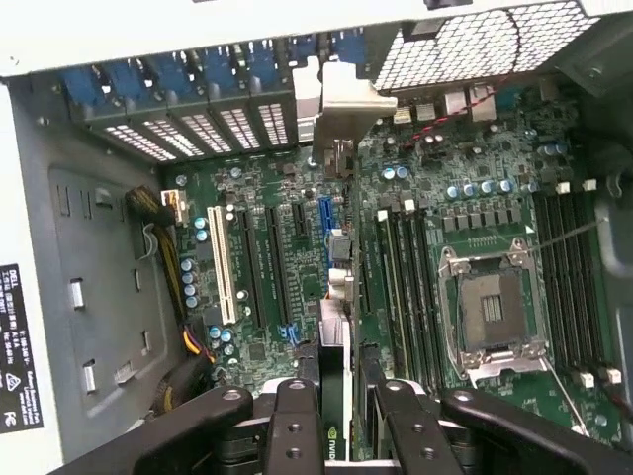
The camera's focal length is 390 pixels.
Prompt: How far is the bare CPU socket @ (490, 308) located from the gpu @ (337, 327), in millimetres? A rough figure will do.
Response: 199

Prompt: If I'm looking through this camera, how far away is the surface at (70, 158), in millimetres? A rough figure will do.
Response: 186

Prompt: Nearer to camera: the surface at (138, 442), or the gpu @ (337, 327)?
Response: surface at (138, 442)

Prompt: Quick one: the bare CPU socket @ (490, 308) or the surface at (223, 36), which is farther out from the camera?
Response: bare CPU socket @ (490, 308)

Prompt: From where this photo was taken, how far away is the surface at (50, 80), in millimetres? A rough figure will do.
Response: 177

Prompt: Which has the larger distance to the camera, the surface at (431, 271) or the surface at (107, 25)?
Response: surface at (431, 271)

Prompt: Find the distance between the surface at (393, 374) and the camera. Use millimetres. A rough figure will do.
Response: 295

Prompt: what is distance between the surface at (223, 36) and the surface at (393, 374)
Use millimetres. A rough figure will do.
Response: 250

